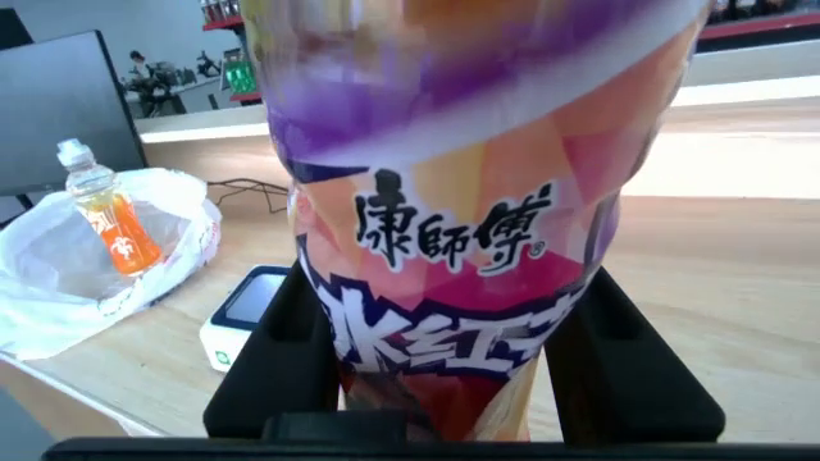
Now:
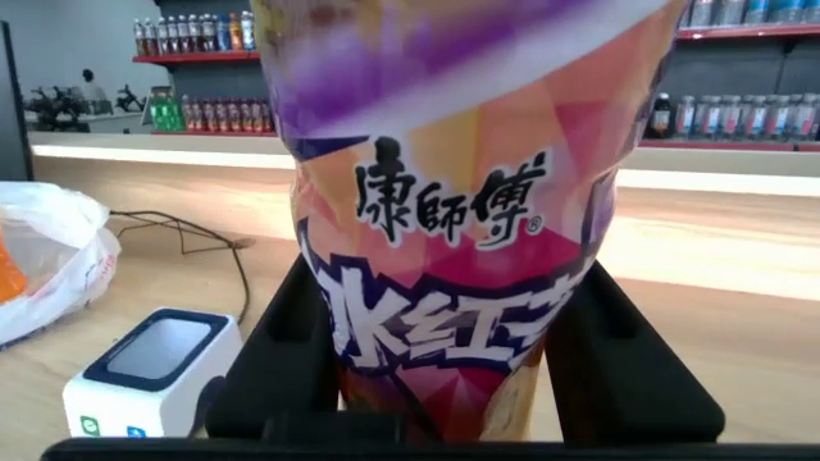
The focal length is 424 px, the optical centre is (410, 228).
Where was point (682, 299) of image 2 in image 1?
[752, 214]
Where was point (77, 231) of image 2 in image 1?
[186, 205]
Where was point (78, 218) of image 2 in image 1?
[185, 194]
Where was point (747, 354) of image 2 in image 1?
[819, 268]
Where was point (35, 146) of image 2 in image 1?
[142, 134]
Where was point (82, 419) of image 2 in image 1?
[217, 353]
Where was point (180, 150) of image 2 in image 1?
[252, 123]
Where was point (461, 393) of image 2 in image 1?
moved
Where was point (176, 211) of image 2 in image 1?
[261, 176]
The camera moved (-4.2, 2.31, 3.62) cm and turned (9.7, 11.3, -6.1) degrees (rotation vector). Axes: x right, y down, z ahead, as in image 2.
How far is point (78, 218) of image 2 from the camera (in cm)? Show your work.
In image 1: (185, 194)
Lens distortion: small
Corrected for the turn = (185, 194) rotated by (-9.7, -11.3, 6.1) degrees = (67, 234)
Shift in y = 234 − 218 = 16 px
Pixels from centre = 234 − 228 = 6 px
Depth = (focal length × move down − pixels from centre × move ahead) / shift = (424 × 2.31 − 6 × 3.62) / 16 = (979.44 − 21.72) / 16 = 957.72 / 16 = 59.9 cm
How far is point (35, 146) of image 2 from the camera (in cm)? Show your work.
In image 1: (142, 134)
Lens distortion: small
Corrected for the turn = (142, 134) rotated by (-9.7, -11.3, 6.1) degrees = (28, 162)
Shift in y = 162 − 146 = 16 px
Pixels from centre = 162 − 228 = -66 px
Depth = (focal length × move down − pixels from centre × move ahead) / shift = (424 × 2.31 − (-66) × 3.62) / 16 = (979.44 − (-238.92)) / 16 = 1218.36 / 16 = 76.1 cm
